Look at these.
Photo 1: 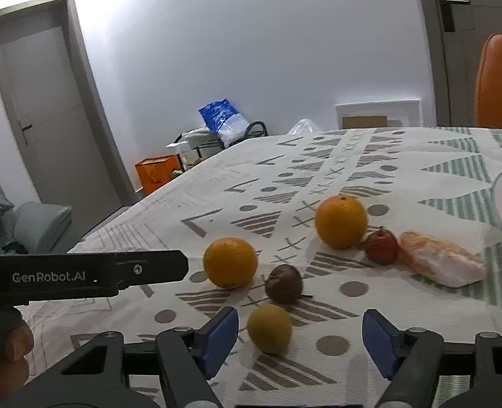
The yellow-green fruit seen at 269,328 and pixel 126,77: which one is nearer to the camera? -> The yellow-green fruit seen at 269,328
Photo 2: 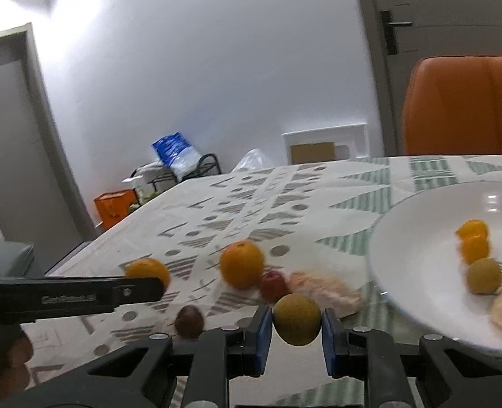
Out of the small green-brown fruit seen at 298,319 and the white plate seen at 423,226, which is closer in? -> The small green-brown fruit
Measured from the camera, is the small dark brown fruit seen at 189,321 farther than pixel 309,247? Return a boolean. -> False
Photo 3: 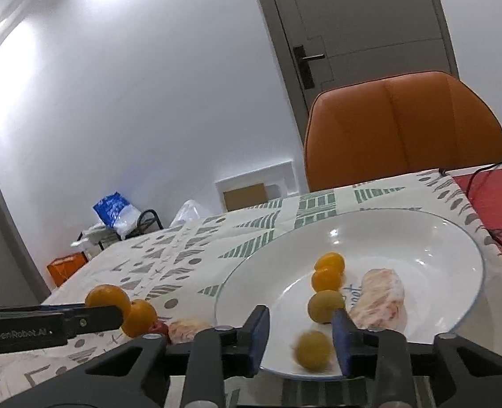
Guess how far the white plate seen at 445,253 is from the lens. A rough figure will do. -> 23 cm
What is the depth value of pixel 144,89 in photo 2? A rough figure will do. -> 210 cm
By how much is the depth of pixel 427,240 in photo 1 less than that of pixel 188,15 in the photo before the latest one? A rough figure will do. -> 156 cm
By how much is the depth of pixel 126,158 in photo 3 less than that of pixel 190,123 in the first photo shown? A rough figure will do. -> 32 cm
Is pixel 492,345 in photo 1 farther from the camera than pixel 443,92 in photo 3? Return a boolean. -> False
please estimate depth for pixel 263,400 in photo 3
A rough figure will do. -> 19 cm
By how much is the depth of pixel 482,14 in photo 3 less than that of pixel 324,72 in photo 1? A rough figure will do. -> 77 cm
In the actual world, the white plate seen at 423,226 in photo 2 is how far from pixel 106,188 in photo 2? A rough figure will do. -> 281 cm
